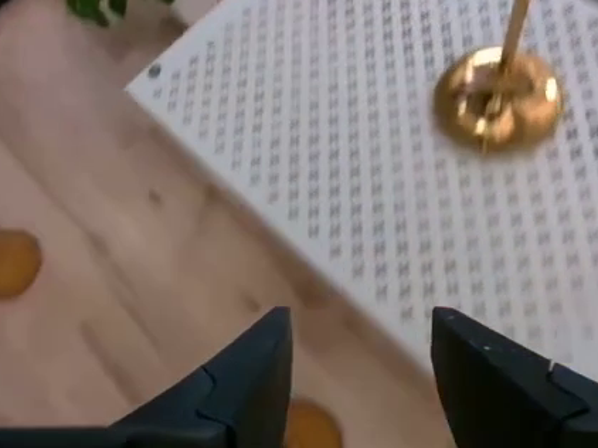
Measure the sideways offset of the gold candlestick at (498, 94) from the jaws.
7.5 centimeters right.
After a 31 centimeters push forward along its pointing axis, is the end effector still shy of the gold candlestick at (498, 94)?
No.
